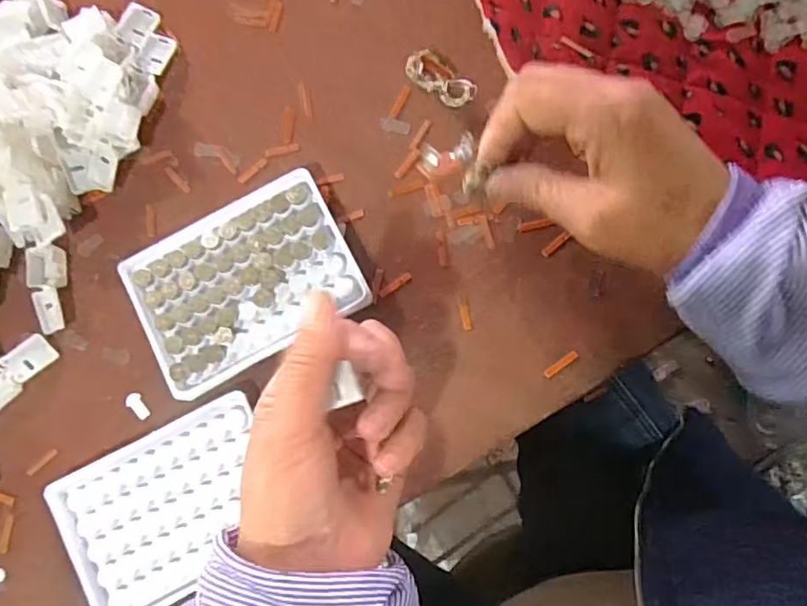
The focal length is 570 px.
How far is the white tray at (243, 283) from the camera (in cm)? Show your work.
Edge pixels: (146, 337), (342, 232)
Real span ≈ 13.6 cm
Span in pixels = √((342 - 146)² + (337 - 232)²) = 222 px
Distance from the camera = focal length × real span / span in pixels = 570 × 13.6 / 222 = 34.9 cm
